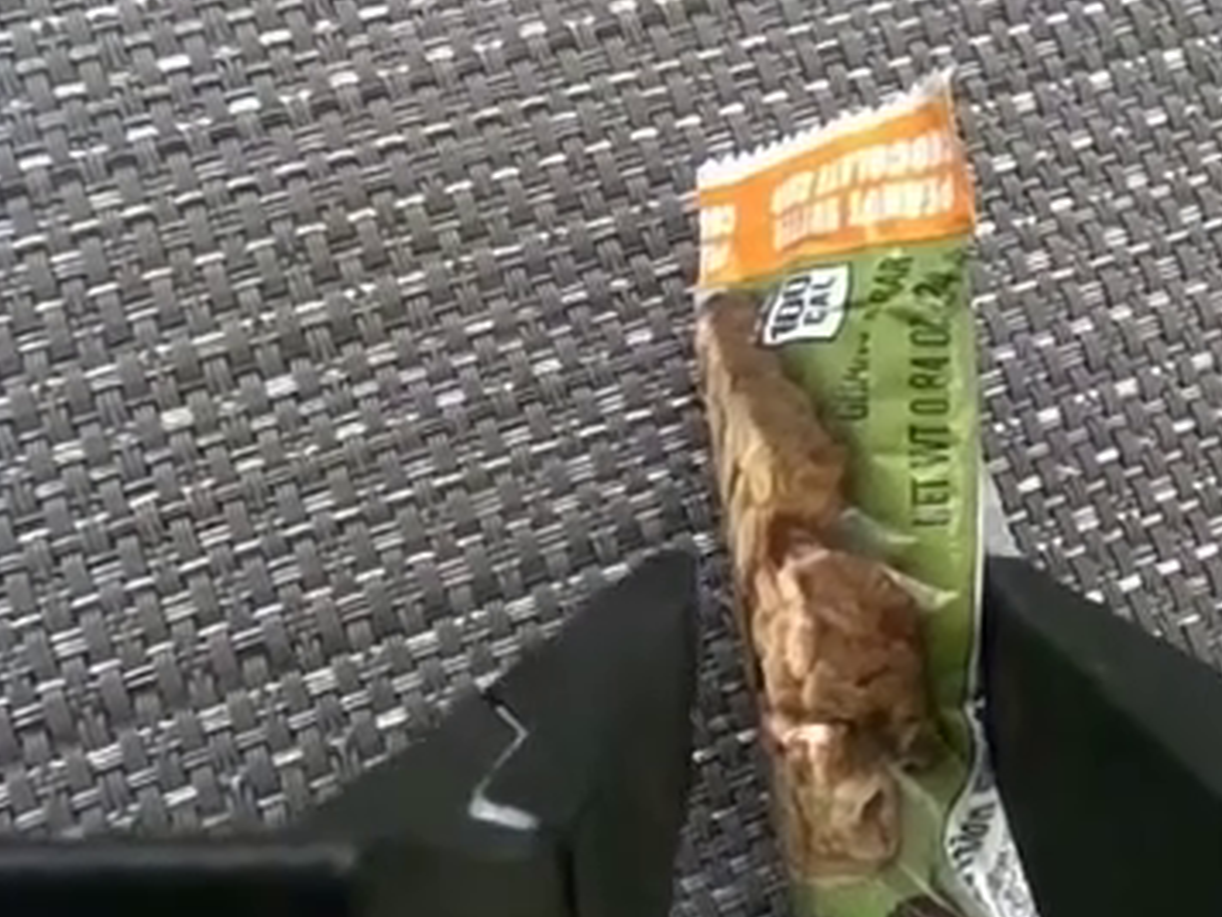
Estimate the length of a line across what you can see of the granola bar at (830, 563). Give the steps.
Physical span ≈ 2.2 cm
Edges: (735, 574), (984, 547)
Span in pixels = sqrt((984 - 735)^2 + (574 - 547)^2) = 250 px
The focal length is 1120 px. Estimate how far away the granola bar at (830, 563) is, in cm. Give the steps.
Depth = focal length * physical span / span in pixels = 1120 * 2.2 / 250 = 9.9 cm
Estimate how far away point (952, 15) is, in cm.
13.1
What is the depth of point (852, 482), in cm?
9.5
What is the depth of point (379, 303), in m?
0.117
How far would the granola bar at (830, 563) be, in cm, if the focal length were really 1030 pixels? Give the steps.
Depth = focal length * physical span / span in pixels = 1030 * 2.2 / 250 = 9.1 cm
